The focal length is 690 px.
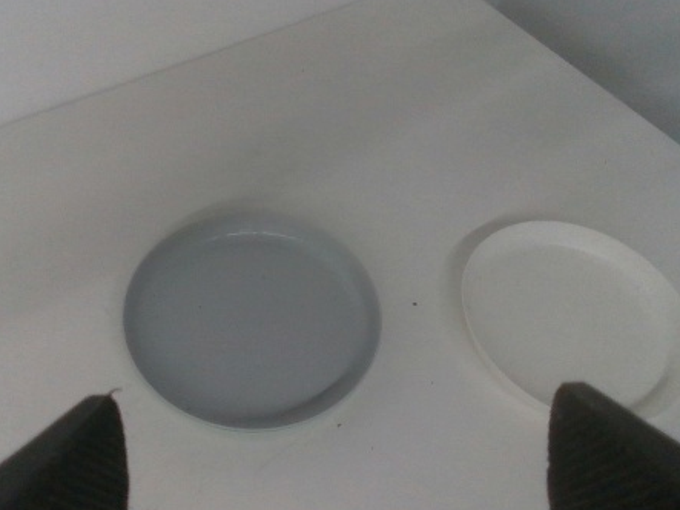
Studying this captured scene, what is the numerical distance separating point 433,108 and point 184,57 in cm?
26.5

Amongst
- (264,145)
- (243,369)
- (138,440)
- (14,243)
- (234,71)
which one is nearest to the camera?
(138,440)

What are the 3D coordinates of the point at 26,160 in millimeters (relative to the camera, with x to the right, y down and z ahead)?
(-275, -83, 605)

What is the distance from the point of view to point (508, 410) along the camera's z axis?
0.52m

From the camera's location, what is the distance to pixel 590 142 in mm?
735

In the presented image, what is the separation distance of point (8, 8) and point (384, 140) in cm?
35.4

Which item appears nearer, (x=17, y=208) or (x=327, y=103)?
(x=17, y=208)

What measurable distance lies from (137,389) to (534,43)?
62.2 centimetres

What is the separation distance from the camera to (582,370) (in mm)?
549

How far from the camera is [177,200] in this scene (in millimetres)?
607

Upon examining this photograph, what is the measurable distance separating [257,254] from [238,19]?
0.30 metres

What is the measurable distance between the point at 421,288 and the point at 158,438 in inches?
9.56

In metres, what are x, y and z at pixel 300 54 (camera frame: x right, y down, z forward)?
(-0.044, -0.222, 0.773)

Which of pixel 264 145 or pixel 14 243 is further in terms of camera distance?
pixel 264 145

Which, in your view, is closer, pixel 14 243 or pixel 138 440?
pixel 138 440

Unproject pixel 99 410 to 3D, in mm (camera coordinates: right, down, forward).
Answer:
(-38, 24, 107)

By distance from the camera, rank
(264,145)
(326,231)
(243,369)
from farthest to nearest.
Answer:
(264,145) > (326,231) > (243,369)

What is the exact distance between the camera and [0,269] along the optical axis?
1.738ft

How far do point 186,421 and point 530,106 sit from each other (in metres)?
0.51

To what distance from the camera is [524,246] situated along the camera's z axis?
0.62m

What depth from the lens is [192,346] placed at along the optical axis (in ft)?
1.67

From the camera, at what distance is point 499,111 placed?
0.75 m

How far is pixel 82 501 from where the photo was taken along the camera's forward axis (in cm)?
9.9
